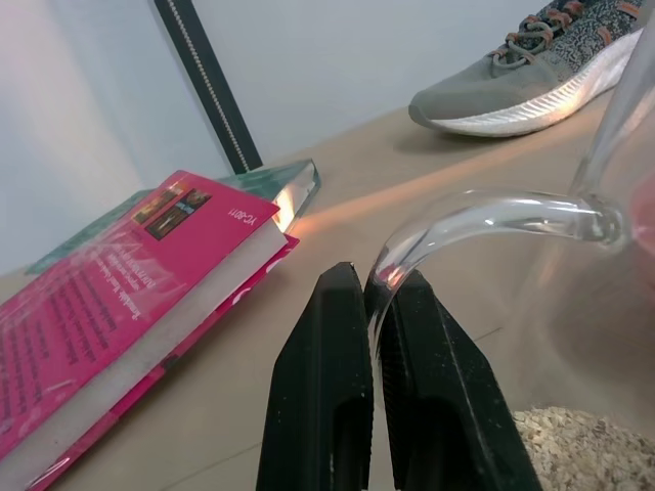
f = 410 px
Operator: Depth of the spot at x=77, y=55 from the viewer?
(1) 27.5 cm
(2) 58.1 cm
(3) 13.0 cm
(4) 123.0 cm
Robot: (2)
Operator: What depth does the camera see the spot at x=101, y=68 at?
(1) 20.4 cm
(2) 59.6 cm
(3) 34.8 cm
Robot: (2)
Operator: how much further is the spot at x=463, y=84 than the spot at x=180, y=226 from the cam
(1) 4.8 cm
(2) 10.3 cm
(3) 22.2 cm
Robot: (2)
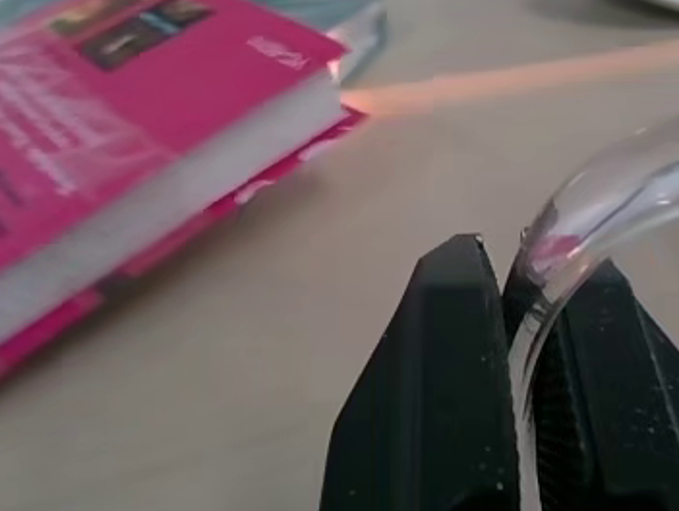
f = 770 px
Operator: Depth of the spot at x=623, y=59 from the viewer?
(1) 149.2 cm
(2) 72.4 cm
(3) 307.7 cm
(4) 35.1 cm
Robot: (4)
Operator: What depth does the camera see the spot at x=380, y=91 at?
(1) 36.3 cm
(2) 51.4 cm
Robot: (1)
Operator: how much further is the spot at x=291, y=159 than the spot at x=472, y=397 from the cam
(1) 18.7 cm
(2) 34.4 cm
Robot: (1)
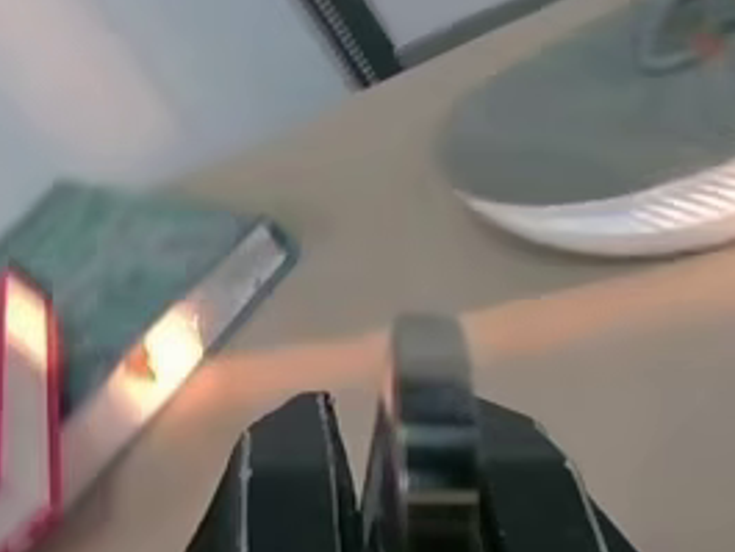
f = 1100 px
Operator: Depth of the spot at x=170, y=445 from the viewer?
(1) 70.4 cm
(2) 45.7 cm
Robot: (2)
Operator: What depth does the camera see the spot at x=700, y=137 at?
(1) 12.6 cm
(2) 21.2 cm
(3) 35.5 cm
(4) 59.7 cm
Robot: (3)
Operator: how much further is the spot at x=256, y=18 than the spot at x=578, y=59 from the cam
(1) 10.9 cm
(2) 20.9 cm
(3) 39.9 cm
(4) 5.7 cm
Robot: (3)
